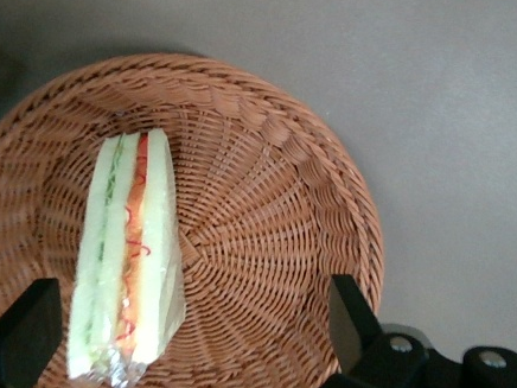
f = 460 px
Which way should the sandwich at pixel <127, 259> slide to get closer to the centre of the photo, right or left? right
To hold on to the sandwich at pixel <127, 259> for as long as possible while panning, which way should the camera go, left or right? left
